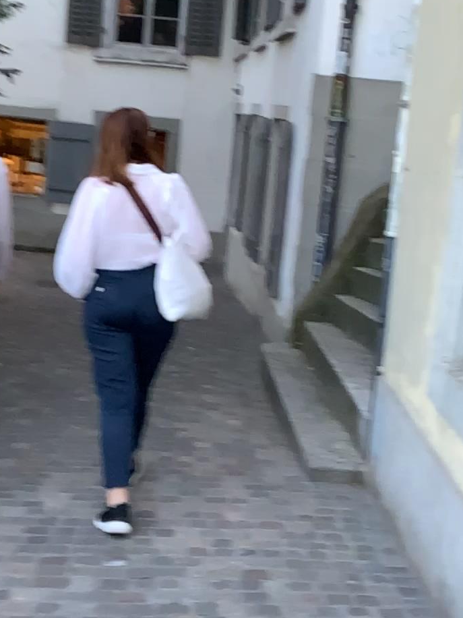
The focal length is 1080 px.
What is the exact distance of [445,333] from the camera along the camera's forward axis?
12.7 ft

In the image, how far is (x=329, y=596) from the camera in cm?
364

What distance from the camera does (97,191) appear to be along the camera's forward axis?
4.20m

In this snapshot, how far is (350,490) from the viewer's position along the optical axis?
4811mm

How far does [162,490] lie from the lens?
4.70 metres

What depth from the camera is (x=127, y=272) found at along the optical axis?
13.8ft
